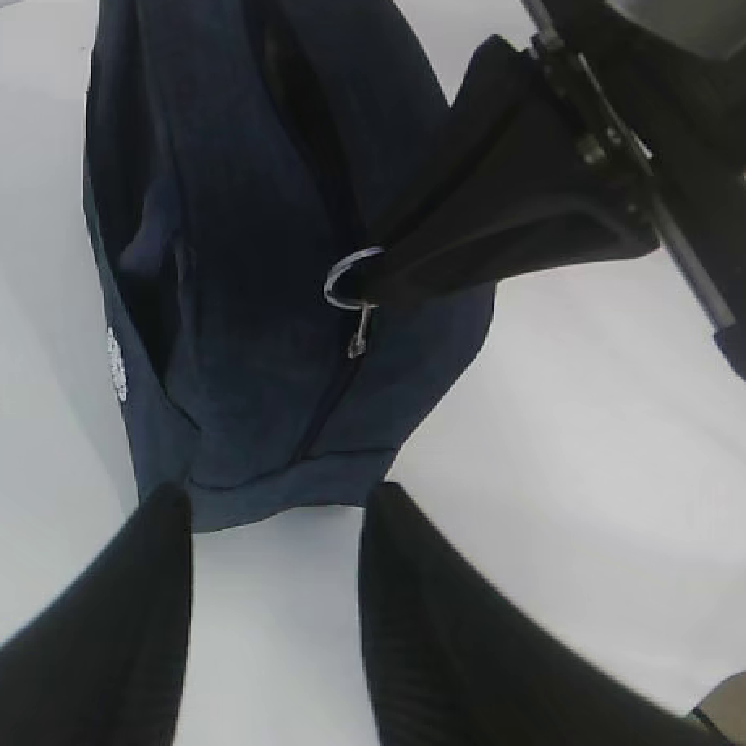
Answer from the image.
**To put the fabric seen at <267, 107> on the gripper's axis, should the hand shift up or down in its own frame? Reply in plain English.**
For pointing at the fabric seen at <267, 107>, the required vertical shift in gripper coordinates is up.

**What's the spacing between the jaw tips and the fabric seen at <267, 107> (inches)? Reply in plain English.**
The fabric seen at <267, 107> is located 7.5 inches from the end effector's fingertips.

